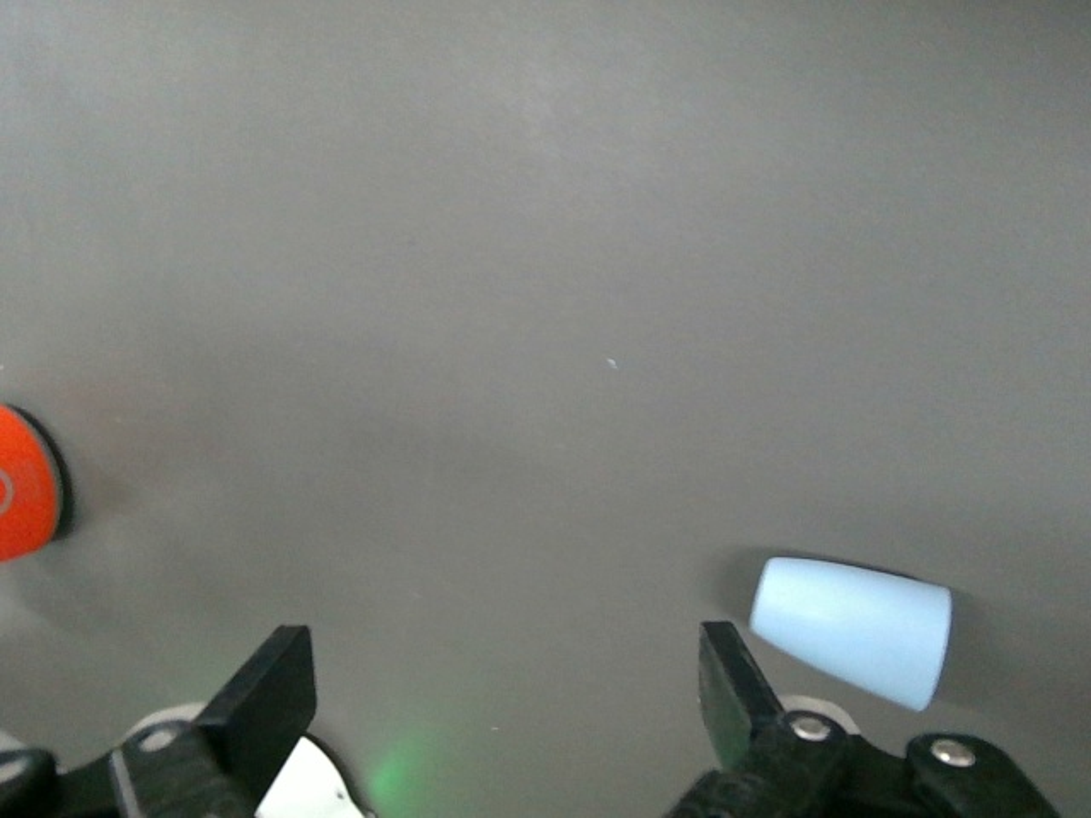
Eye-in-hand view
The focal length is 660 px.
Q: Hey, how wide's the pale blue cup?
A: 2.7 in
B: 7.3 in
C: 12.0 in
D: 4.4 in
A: A: 2.7 in
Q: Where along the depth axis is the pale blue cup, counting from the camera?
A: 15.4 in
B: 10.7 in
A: A: 15.4 in
